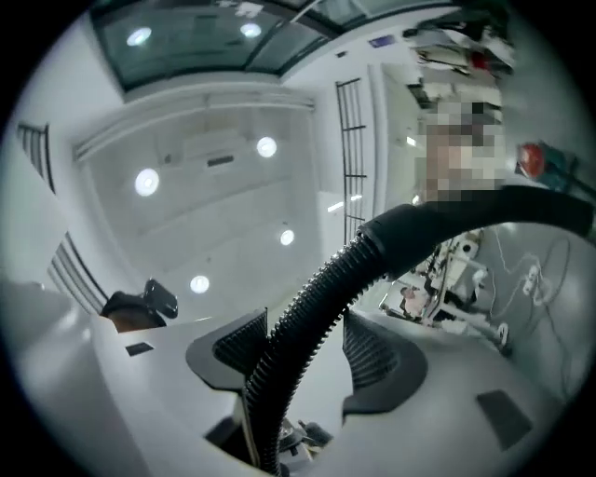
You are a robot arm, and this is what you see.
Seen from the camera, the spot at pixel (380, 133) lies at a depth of 245 cm.
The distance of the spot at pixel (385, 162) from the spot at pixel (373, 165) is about 27 cm.
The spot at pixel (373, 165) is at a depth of 291 cm.
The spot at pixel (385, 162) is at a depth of 273 cm.
